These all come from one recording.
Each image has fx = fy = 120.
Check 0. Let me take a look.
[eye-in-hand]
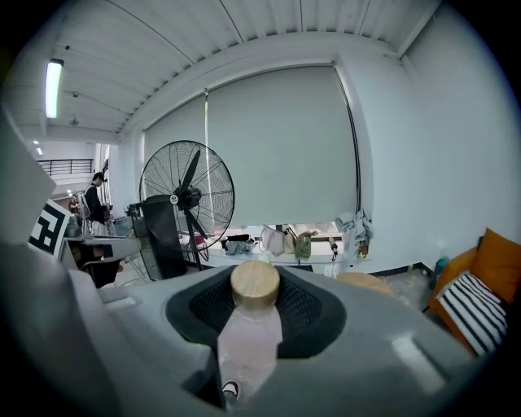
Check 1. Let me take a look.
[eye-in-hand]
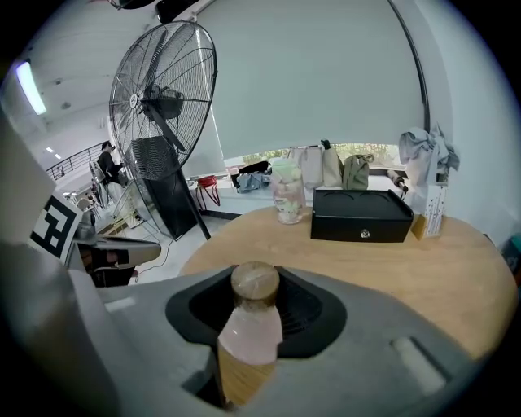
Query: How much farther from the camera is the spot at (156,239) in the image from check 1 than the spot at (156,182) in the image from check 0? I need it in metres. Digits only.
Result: 0.459
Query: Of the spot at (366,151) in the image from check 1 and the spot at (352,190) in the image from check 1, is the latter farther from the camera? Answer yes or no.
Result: No.
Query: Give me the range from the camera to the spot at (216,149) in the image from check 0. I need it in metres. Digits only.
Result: 1.389
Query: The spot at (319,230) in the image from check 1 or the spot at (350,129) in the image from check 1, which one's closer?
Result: spot at (319,230) in the image from check 1
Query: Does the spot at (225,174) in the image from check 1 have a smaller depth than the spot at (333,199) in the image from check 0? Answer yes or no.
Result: No.
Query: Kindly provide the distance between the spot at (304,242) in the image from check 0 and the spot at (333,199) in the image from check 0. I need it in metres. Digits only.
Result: 0.551
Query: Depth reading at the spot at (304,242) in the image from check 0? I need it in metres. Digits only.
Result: 1.068
